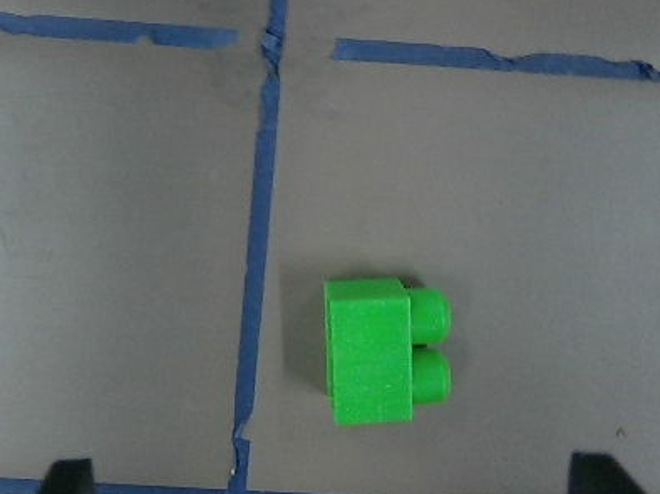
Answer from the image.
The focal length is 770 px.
remaining end effector advance to the green block (m)? Round it. Answer: 0.20
Is the robot's tool lined up with the green block, allowing 0.03m of error? Answer: Nope
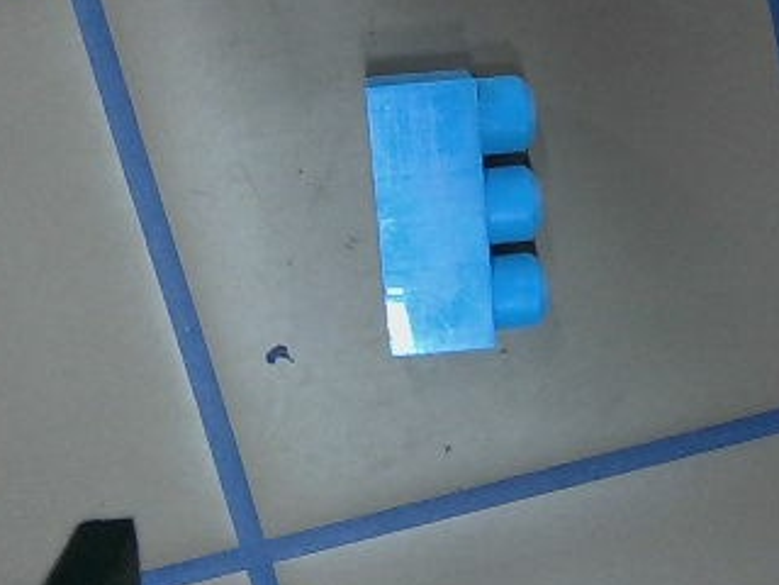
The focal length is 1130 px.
remaining end effector advance to the blue block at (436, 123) (m)? Round it. Answer: 0.21
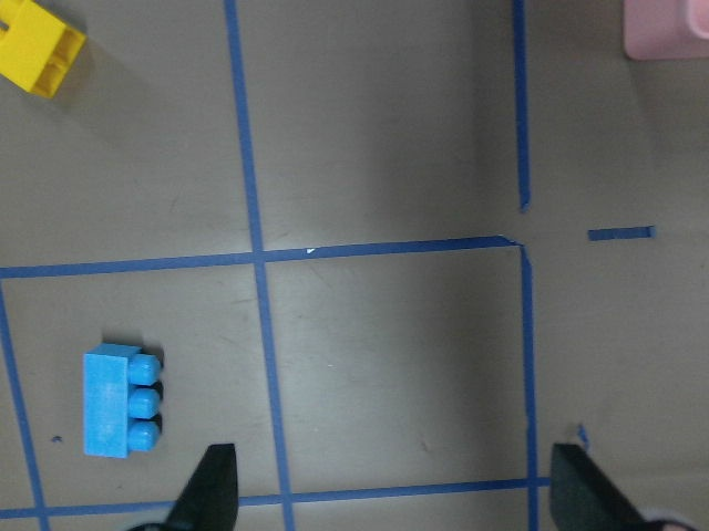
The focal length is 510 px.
remaining end effector advance to the blue block at (119, 406) (m)? Round it. Answer: 0.28
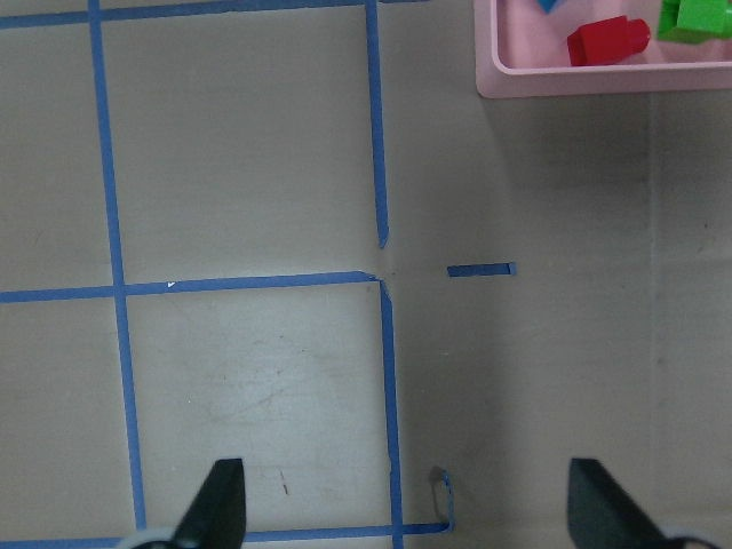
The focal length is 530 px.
remaining end effector advance to the red block (m)? Round it. Answer: 0.29
